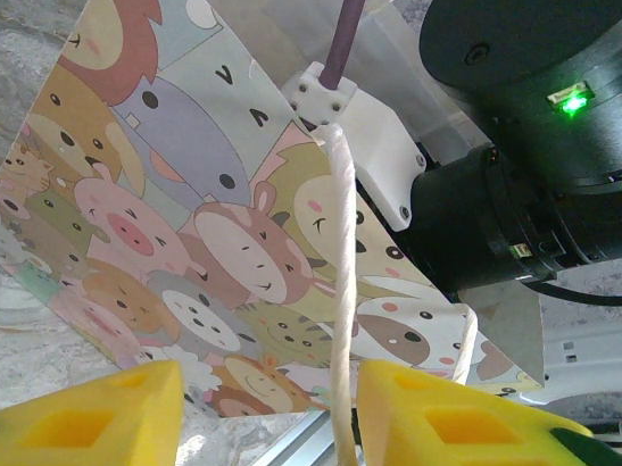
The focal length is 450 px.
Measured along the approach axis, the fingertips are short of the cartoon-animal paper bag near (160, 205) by 95mm.
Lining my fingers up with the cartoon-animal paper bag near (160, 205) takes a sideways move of 44mm to the left.
